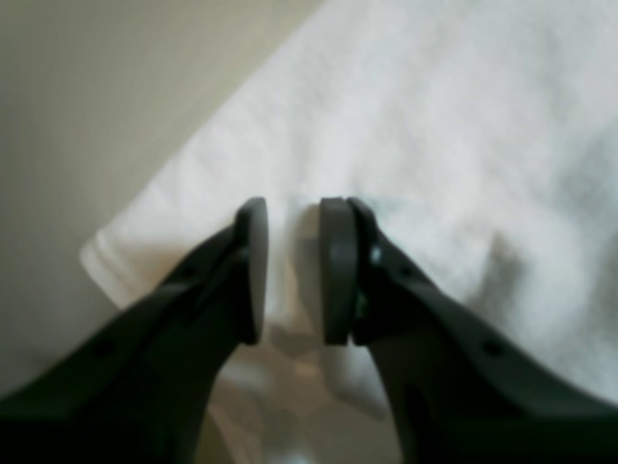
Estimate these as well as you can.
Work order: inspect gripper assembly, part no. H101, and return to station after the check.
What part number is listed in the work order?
H101
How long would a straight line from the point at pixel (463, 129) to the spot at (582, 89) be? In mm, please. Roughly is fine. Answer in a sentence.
The vector from the point at pixel (463, 129) to the spot at (582, 89) has a length of 35 millimeters.
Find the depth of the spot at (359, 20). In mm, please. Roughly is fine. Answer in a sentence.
From the viewpoint of this photo, the spot at (359, 20) is 123 millimeters away.
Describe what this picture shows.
A close, blurry view of a rumpled white cloth lying on a plain greyish-brown surface, with two dark gripper fingers in front of it.
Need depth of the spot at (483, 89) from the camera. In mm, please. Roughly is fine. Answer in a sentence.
The depth at the spot at (483, 89) is 118 millimeters.
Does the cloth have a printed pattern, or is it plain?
It looks plain, with no printed pattern visible.
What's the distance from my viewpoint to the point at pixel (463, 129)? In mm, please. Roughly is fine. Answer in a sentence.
Relative to the camera, the point at pixel (463, 129) sits at a depth of 122 millimeters.
